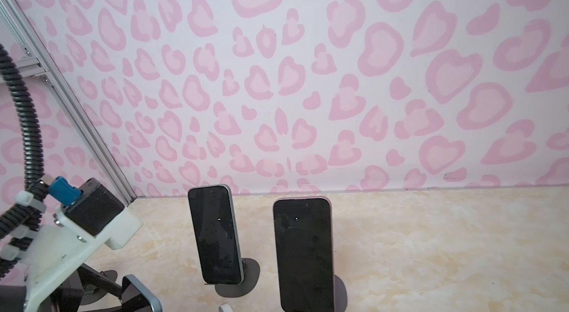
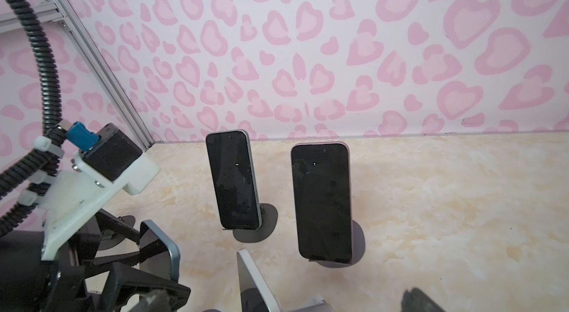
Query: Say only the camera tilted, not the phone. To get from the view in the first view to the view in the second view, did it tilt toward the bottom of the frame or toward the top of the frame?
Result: toward the bottom of the frame
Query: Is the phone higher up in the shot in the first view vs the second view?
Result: no
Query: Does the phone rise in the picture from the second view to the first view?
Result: no
